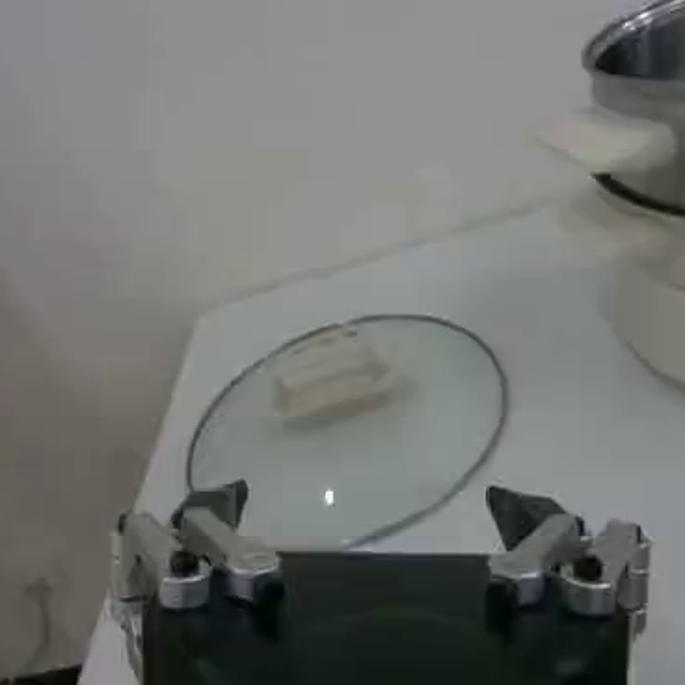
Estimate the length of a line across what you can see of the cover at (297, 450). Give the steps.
Actual size: about 28.1 cm
Edge pixels: (187, 489), (503, 378)
Size in the image = sqrt((503 - 187)^2 + (489 - 378)^2) = 335 px
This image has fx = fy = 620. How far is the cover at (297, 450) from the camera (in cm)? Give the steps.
Depth = focal length * actual size / size in the image = 620 * 28.1 / 335 = 52.0 cm
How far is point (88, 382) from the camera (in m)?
0.888
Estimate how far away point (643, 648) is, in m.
0.312
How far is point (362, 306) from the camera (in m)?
0.682
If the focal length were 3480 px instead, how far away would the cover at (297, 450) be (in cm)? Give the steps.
Depth = focal length * actual size / size in the image = 3480 * 28.1 / 335 = 291.9 cm
